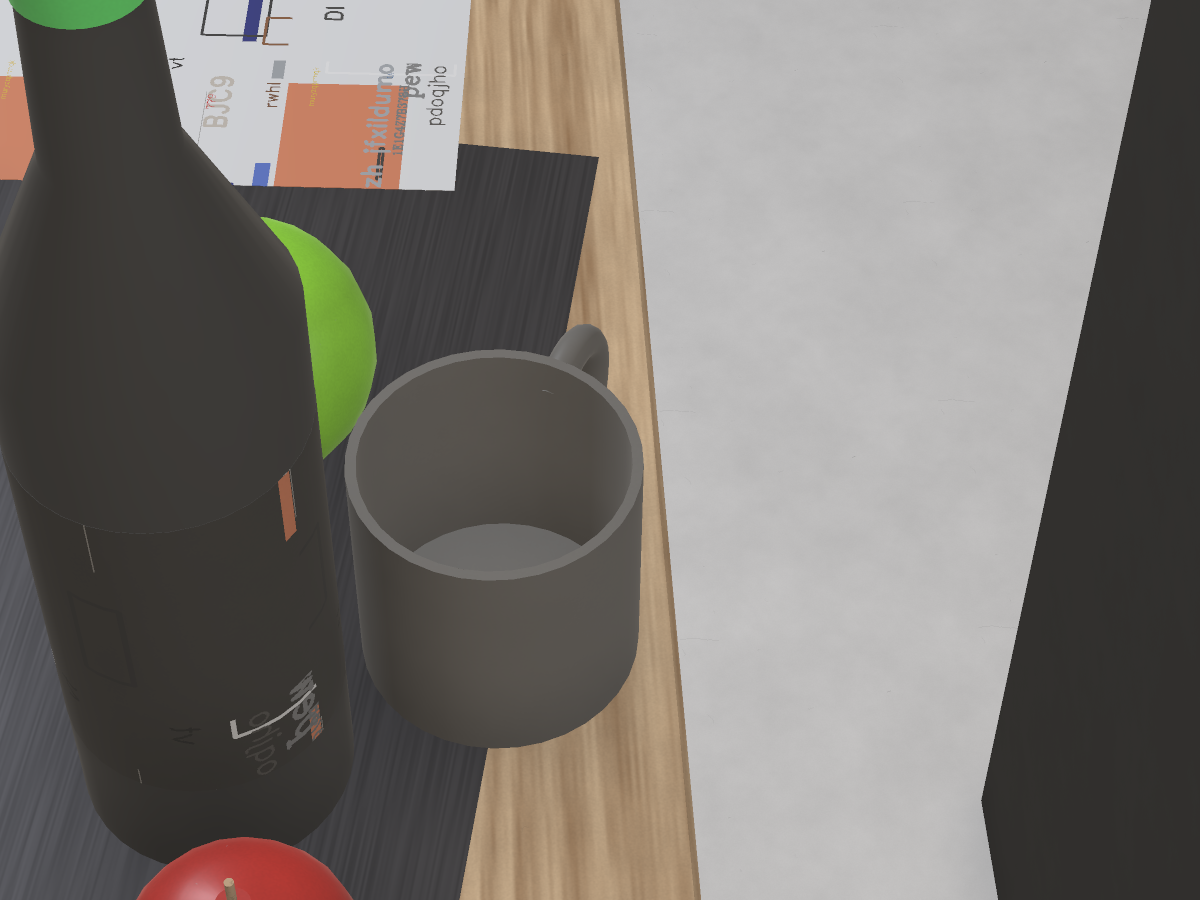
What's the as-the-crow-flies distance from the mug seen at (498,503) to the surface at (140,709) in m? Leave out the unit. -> 0.158
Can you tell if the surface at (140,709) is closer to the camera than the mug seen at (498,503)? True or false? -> true
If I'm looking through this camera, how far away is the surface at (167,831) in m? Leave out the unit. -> 0.734
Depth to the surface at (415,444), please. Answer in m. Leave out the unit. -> 0.778
